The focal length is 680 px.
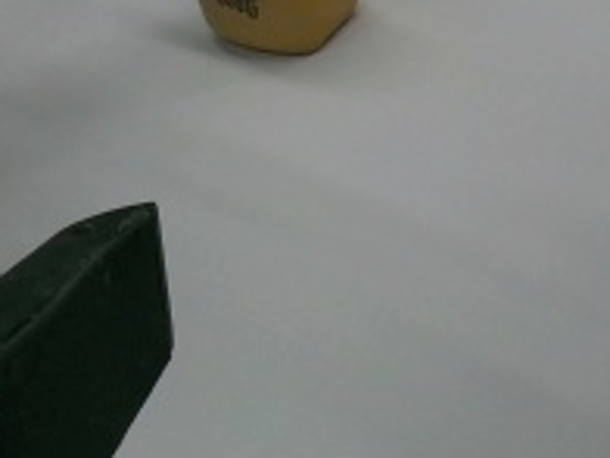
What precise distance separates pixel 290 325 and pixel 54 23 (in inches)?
11.13

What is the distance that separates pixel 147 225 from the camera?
0.290 feet

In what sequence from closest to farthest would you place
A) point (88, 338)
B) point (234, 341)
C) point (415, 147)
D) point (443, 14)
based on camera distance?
point (88, 338), point (234, 341), point (415, 147), point (443, 14)

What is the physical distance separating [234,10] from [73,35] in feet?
0.399

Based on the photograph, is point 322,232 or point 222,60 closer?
point 322,232

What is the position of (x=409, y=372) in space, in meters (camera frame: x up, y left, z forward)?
(-0.045, -0.034, 0.215)

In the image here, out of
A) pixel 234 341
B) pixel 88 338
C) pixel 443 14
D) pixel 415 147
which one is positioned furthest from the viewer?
pixel 443 14

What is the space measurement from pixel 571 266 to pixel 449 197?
0.055 m

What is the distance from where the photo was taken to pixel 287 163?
0.966 feet

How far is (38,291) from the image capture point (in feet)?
0.244

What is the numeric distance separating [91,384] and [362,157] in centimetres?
21.9

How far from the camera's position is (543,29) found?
12.69 inches

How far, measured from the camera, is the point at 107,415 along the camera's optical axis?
0.266ft

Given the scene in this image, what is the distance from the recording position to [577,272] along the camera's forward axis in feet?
0.735

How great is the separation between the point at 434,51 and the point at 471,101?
0.150 ft

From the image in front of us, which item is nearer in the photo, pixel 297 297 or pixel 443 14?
pixel 297 297

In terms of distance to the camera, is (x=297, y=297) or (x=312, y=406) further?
(x=297, y=297)

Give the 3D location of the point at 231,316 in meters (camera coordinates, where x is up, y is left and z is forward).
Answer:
(-0.030, 0.024, 0.246)

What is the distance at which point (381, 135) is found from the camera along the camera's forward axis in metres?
0.294

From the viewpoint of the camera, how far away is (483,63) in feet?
1.030

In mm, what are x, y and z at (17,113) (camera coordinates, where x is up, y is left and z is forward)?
(59, 143, 363)

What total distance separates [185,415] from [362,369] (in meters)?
0.057

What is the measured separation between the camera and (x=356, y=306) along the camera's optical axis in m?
0.237
